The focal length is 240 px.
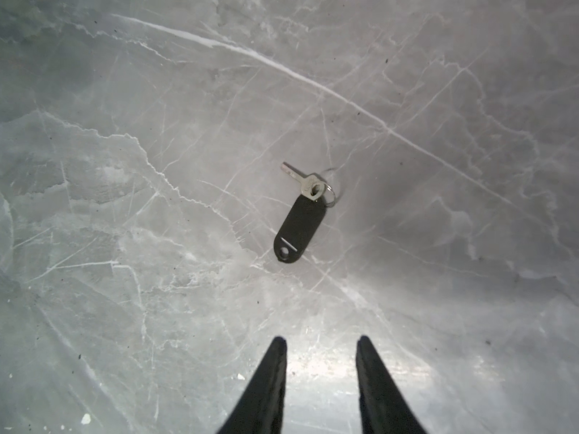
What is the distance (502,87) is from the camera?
115 mm

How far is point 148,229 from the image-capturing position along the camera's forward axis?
221mm

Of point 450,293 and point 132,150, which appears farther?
point 132,150

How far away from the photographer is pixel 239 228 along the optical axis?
0.184 m

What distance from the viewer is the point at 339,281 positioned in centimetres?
15.3

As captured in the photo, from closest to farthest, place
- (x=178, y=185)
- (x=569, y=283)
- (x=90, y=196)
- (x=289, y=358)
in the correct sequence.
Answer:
(x=569, y=283) → (x=289, y=358) → (x=178, y=185) → (x=90, y=196)

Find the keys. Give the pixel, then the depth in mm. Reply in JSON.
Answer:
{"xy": [299, 225], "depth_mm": 162}

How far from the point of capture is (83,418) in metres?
0.255

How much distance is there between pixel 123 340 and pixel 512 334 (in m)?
0.286

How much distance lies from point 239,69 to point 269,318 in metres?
0.170

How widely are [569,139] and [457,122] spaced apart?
52 millimetres

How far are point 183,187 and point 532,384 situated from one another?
0.249 metres

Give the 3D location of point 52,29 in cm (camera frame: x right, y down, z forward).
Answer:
(-23.5, -17.6, 27.3)

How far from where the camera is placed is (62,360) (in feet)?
0.874

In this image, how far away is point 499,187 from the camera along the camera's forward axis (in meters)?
0.117

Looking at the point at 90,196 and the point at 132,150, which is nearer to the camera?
the point at 132,150

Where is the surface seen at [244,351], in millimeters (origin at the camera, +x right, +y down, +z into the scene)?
(-30, 90, 183)

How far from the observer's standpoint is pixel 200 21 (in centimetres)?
19.8
